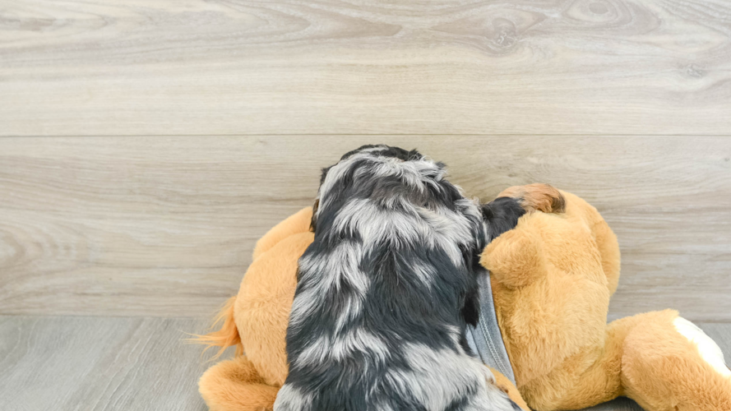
Operator: Along the viewing direction, how far away is the teddy bear at (x=530, y=329) in centimetres? Format: JSON
Robot: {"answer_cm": 63.8}
